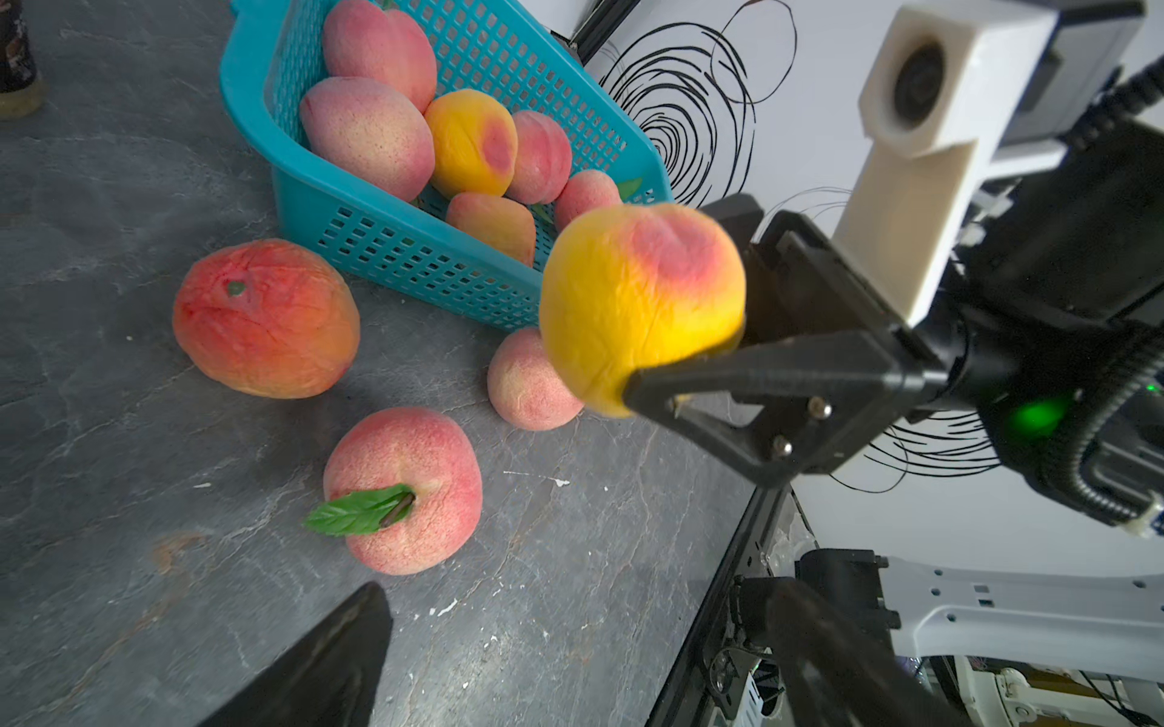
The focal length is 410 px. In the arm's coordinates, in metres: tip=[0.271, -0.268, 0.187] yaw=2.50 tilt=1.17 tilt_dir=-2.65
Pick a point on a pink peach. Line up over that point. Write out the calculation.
Pink peach: at (410, 448)
Going straight down, the gripper lands at: (328, 607)
Error right in the image: about -0.001 m
Error up in the image: about 0.062 m
Image right, in the arm's axes = (cos(yaw), sin(yaw)) = (cos(2.50), sin(2.50)) = (-0.801, 0.598)
Image up, in the arm's axes = (-sin(yaw), cos(yaw)) = (-0.598, -0.801)
Move = error right * image right + error up * image up = -0.001 * (-0.801, 0.598) + 0.062 * (-0.598, -0.801) = (-0.036, -0.050) m
New position = tip + move = (0.271, -0.268) + (-0.036, -0.050) = (0.235, -0.318) m
Distance to move = sqrt((-0.036)^2 + (-0.050)^2) = 0.062 m
Lined up already (within 0.02 m)? 0.062 >= 0.02, so no
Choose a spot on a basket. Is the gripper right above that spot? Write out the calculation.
Basket: at (390, 243)
Going straight down, the gripper lands at: (328, 607)
Error right in the image: about -0.033 m (as if seen from straight overhead; perspective puts the point's pixel right of the landing spot)
Error up in the image: about 0.166 m
Image right, in the arm's axes = (cos(yaw), sin(yaw)) = (cos(2.50), sin(2.50)) = (-0.801, 0.598)
Image up, in the arm's axes = (-sin(yaw), cos(yaw)) = (-0.598, -0.801)
Move = error right * image right + error up * image up = -0.033 * (-0.801, 0.598) + 0.166 * (-0.598, -0.801) = (-0.073, -0.153) m
New position = tip + move = (0.271, -0.268) + (-0.073, -0.153) = (0.198, -0.421) m
Distance to move = sqrt((-0.073)^2 + (-0.153)^2) = 0.170 m
Lined up (within 0.02 m)? 0.170 >= 0.02, so no
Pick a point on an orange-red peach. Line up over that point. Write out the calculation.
Orange-red peach: at (264, 306)
Going straight down, the gripper lands at: (328, 607)
Error right in the image: about -0.073 m
Error up in the image: about 0.104 m
Image right, in the arm's axes = (cos(yaw), sin(yaw)) = (cos(2.50), sin(2.50)) = (-0.801, 0.598)
Image up, in the arm's axes = (-sin(yaw), cos(yaw)) = (-0.598, -0.801)
Move = error right * image right + error up * image up = -0.073 * (-0.801, 0.598) + 0.104 * (-0.598, -0.801) = (-0.004, -0.127) m
New position = tip + move = (0.271, -0.268) + (-0.004, -0.127) = (0.267, -0.395) m
Distance to move = sqrt((-0.004)^2 + (-0.127)^2) = 0.127 m
Lined up already (within 0.02 m)? 0.127 >= 0.02, so no
